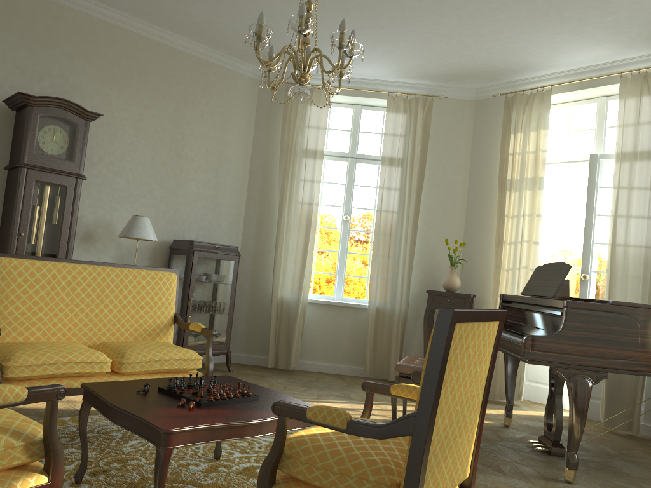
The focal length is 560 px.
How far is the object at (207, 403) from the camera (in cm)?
283.2
